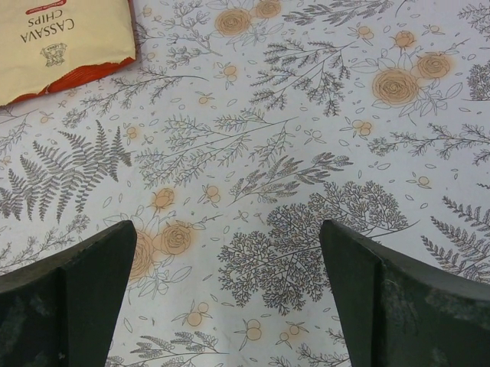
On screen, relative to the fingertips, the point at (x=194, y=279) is lower.
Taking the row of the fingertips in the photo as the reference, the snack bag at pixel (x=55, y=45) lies above it.
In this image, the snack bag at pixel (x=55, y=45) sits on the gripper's left.
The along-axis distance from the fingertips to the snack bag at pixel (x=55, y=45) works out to 10.9 in.
